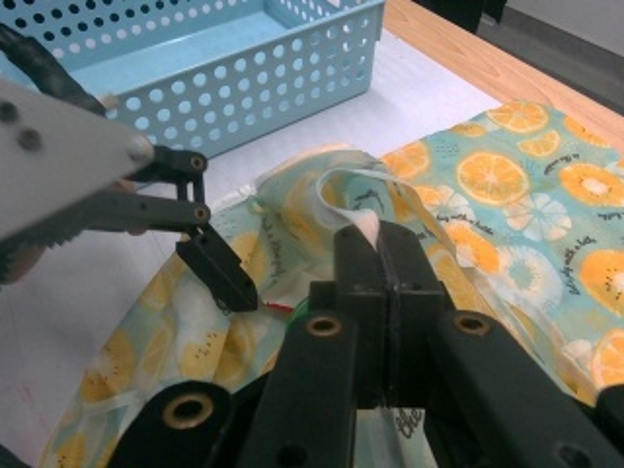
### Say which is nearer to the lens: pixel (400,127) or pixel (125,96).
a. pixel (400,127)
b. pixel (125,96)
b

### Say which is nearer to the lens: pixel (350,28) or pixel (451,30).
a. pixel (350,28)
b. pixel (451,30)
a

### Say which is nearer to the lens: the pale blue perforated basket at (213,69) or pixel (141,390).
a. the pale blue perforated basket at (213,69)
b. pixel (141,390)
b

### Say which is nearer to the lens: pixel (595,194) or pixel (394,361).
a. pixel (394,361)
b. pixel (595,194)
a

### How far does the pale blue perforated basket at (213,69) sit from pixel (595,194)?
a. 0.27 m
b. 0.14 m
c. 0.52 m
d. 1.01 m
a

